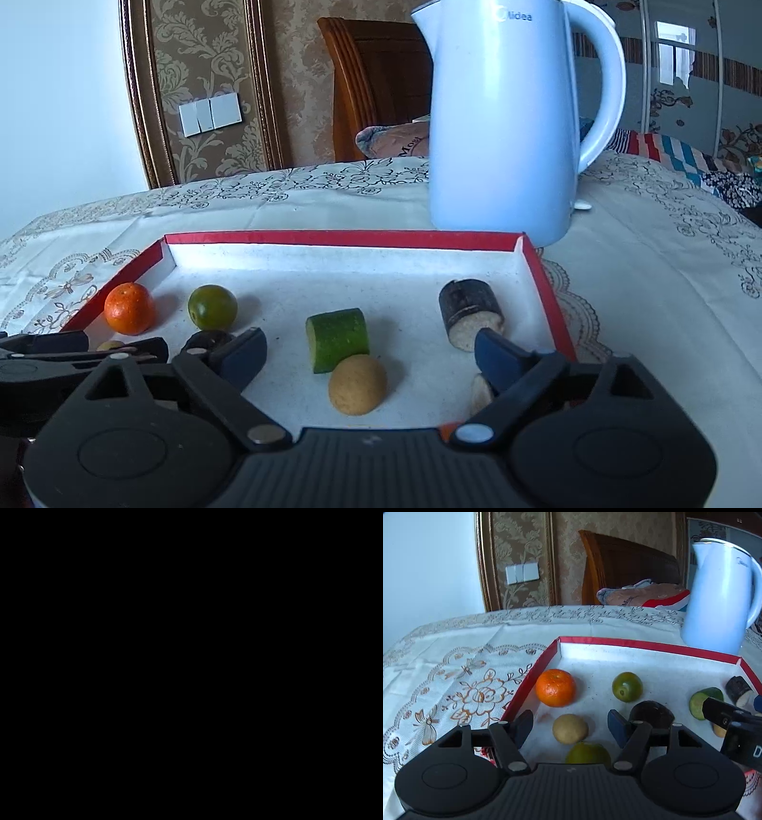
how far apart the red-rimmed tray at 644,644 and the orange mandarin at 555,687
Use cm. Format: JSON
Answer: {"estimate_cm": 14.4}
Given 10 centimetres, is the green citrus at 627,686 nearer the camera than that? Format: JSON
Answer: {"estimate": false}
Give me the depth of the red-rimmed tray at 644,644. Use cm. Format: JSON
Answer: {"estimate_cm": 23.7}
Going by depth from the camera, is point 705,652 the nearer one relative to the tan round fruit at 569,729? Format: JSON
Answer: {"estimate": false}
